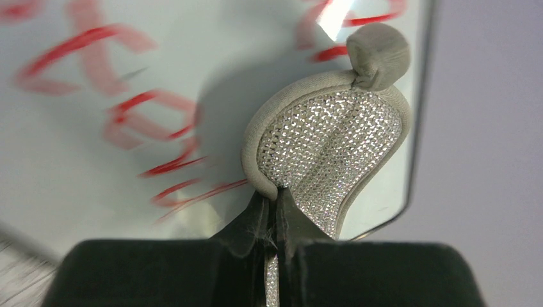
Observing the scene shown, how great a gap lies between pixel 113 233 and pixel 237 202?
6.5 cm

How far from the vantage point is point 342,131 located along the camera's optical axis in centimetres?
13.0

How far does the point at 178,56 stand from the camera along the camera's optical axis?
9.7 centimetres

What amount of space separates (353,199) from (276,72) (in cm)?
9.0

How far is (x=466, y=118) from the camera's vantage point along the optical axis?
0.359 m

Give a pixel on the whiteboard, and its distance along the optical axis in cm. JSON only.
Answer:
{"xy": [77, 192], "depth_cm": 11.9}

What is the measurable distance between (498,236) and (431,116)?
0.625ft

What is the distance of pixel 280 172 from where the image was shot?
0.430 ft

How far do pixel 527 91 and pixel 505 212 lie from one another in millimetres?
158

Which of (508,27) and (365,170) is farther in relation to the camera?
(508,27)

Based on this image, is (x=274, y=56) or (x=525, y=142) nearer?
(x=274, y=56)

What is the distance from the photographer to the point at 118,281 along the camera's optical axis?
0.031 meters

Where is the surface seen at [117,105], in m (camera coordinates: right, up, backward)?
(-0.058, 0.019, -0.102)

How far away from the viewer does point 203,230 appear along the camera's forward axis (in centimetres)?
16.0

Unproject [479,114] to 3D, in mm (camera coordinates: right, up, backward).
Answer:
(263, 55, -351)

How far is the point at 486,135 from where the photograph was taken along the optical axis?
353mm

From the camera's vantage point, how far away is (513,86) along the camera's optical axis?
12.87 inches

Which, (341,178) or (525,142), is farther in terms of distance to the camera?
(525,142)
